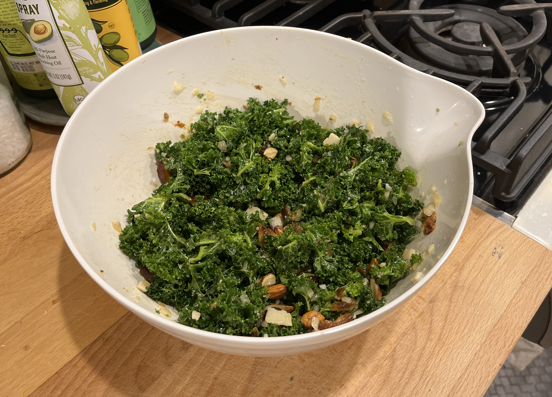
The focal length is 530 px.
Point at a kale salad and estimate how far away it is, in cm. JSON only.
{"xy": [272, 224], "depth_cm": 37.4}
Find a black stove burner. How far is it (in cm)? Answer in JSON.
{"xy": [468, 36], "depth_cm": 47.3}
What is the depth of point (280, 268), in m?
0.337
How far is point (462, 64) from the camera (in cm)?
45.4
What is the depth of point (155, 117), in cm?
40.2
